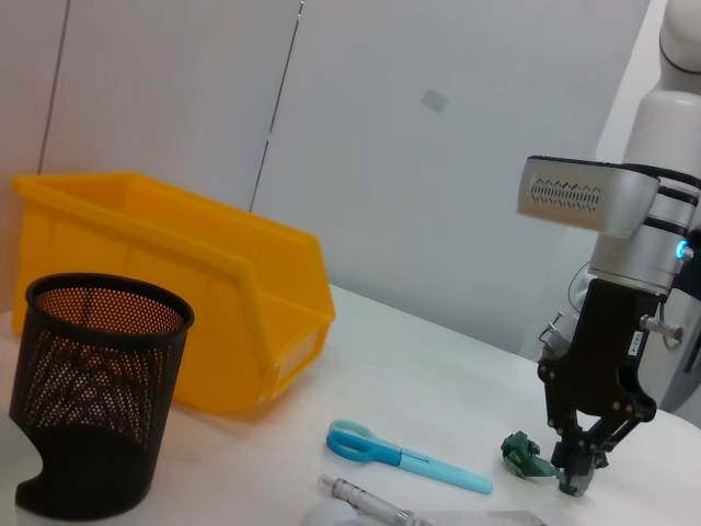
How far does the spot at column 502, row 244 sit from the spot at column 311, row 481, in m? It comes to 0.497 m.
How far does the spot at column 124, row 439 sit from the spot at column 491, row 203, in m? It comes to 0.601 m.
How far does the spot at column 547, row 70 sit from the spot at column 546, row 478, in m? It comes to 0.485 m.
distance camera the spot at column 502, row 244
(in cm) I'd say 84.2 cm.
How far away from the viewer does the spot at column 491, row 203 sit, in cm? The camera is 83.6 cm from the spot at column 491, row 203.
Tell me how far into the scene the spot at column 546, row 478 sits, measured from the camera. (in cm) I'd say 52.2 cm.
